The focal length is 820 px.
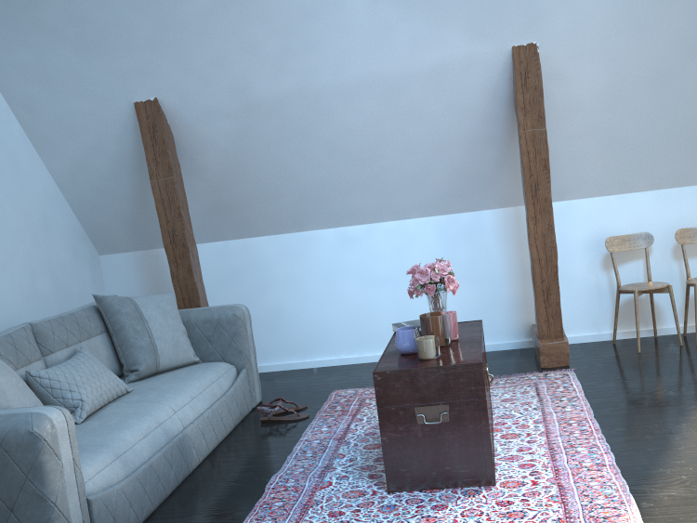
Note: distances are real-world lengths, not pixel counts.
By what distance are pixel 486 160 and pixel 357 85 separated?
38.0 inches

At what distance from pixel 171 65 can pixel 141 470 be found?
96.2 inches

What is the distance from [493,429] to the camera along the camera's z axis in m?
3.84

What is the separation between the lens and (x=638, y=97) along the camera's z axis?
476cm

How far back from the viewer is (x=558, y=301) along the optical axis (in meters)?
4.90

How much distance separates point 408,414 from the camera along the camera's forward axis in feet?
10.4

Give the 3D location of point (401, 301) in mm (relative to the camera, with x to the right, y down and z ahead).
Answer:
(358, 273, 5607)

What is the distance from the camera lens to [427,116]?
194 inches

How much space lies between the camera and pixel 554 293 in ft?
16.0

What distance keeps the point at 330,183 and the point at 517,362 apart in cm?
165

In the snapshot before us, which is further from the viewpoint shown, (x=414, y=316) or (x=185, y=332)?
(x=414, y=316)

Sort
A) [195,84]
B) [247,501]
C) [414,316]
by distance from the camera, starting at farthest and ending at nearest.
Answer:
[414,316], [195,84], [247,501]

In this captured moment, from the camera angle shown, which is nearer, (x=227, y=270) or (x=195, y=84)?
(x=195, y=84)

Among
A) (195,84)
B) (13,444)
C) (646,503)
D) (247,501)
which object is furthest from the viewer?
(195,84)

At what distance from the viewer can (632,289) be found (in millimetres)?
5001

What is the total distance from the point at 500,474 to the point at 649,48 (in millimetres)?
2610

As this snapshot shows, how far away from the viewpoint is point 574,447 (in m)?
3.44

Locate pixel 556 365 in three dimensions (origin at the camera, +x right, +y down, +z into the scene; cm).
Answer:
(124, 62, 487)

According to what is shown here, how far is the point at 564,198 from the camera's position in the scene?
535 cm

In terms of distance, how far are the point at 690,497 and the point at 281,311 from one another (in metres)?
3.40

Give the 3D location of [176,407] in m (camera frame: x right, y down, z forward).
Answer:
(-0.80, 0.68, 3.85)

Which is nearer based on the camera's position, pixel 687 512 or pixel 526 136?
pixel 687 512

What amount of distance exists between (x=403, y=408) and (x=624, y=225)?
2.78 metres
